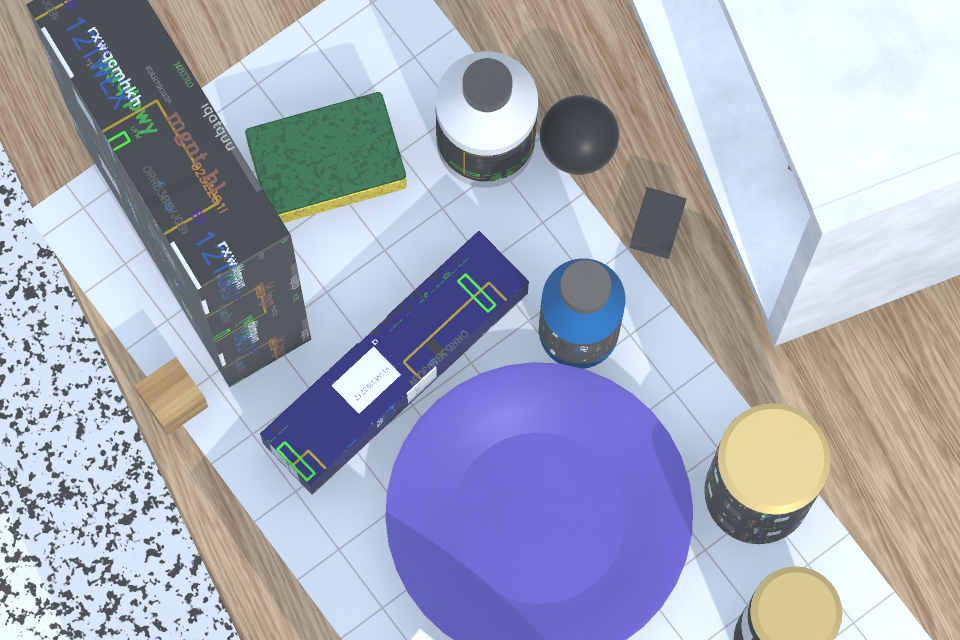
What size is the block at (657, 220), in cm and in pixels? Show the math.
True size ≈ 3.9 cm
Edge pixels: (649, 252), (666, 193)
Size in the image = √((666 − 649)² + (252 − 193)²) = 61 px
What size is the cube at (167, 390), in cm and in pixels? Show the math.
True size ≈ 3.7 cm
Edge pixels: (155, 372), (188, 420)
Size in the image = √((188 − 155)² + (420 − 372)²) = 58 px
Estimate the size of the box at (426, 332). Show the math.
True size ≈ 18.8 cm
Edge pixels: (284, 465), (506, 258)
Size in the image = √((506 − 284)² + (465 − 258)²) = 304 px
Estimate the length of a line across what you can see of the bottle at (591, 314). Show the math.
True size ≈ 4.9 cm
Edge pixels: (541, 304), (621, 320)
Size in the image = √((621 − 541)² + (320 − 304)²) = 82 px
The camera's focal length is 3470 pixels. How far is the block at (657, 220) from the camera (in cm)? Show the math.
Depth = focal length × true size / size in the image = 3470 × 3.9 / 61 = 221.9 cm
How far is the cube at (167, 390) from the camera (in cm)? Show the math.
Depth = focal length × true size / size in the image = 3470 × 3.7 / 58 = 221.4 cm
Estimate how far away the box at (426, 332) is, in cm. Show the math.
Depth = focal length × true size / size in the image = 3470 × 18.8 / 304 = 214.6 cm
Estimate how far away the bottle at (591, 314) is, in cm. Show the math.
Depth = focal length × true size / size in the image = 3470 × 4.9 / 82 = 207.4 cm
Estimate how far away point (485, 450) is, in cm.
214.8
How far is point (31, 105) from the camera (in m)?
2.199
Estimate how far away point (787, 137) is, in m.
1.894
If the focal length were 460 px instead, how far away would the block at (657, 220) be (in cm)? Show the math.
Depth = focal length × true size / size in the image = 460 × 3.9 / 61 = 29.4 cm
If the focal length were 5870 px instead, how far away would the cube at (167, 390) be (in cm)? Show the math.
Depth = focal length × true size / size in the image = 5870 × 3.7 / 58 = 374.5 cm
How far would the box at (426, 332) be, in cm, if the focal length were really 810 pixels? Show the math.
Depth = focal length × true size / size in the image = 810 × 18.8 / 304 = 50.1 cm
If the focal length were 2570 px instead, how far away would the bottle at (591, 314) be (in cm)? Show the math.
Depth = focal length × true size / size in the image = 2570 × 4.9 / 82 = 153.6 cm
